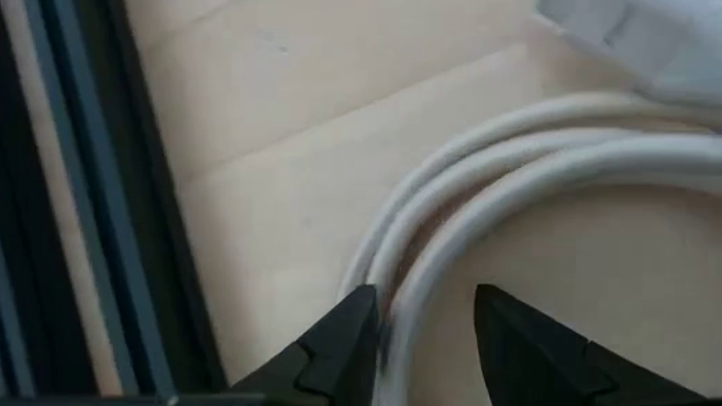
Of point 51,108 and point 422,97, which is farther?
point 51,108

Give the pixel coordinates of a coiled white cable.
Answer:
(557, 150)

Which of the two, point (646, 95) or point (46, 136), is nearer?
point (646, 95)

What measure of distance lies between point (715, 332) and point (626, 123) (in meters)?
0.052

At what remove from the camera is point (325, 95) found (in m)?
0.132

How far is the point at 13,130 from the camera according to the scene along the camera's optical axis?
169 mm

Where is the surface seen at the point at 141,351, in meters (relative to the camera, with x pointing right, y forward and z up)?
(-0.067, 0.137, -0.046)

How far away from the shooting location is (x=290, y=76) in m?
0.137

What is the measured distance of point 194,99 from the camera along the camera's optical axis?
0.150m

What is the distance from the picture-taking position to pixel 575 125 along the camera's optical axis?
0.097m

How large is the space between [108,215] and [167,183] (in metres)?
0.020

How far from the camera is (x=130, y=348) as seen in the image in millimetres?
139

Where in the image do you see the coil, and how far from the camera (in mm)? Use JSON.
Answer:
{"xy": [398, 340], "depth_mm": 104}

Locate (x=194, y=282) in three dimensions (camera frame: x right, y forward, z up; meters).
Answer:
(-0.054, 0.146, -0.026)

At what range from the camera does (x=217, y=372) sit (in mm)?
142

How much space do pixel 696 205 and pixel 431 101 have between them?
6.6cm

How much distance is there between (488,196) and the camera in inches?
3.78

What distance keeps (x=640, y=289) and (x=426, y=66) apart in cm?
7.7
